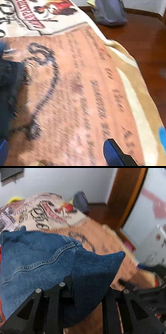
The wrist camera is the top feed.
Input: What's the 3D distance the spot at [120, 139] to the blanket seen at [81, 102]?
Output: As the crow flies, the spot at [120, 139] to the blanket seen at [81, 102] is 7.8 cm.
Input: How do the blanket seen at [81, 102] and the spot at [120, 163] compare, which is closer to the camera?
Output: When the blanket seen at [81, 102] and the spot at [120, 163] are compared by distance to the camera, the closer is the spot at [120, 163].
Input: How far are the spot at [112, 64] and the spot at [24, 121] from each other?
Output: The 3D distance between the spot at [112, 64] and the spot at [24, 121] comes to 18.1 cm.
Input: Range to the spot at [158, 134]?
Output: Judging by eye, the spot at [158, 134] is 19.8 cm from the camera.
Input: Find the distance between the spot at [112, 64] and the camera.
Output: The camera sees the spot at [112, 64] at a depth of 25.2 cm.
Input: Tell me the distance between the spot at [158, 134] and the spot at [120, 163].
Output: distance from the spot at [158, 134] to the spot at [120, 163] is roughly 16.1 cm
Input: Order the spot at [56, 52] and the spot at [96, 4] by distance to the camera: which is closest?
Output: For the spot at [56, 52] versus the spot at [96, 4], closer to the camera is the spot at [56, 52].
